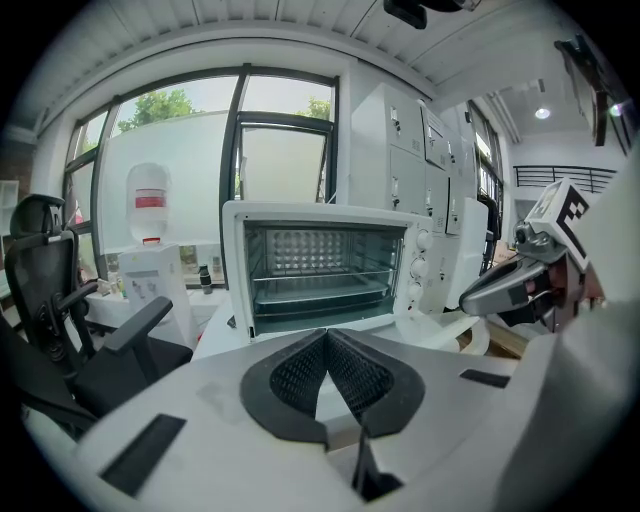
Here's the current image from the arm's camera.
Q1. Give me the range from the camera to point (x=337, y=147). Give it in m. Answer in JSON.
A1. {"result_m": 1.199}

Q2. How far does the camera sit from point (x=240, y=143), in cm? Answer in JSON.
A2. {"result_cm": 106.4}

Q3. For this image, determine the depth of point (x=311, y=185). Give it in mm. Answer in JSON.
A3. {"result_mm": 1387}

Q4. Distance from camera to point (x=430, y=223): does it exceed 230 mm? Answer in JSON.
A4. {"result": true}

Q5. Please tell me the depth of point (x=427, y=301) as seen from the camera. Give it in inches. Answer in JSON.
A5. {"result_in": 39.5}

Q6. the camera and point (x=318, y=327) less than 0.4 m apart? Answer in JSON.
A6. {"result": true}

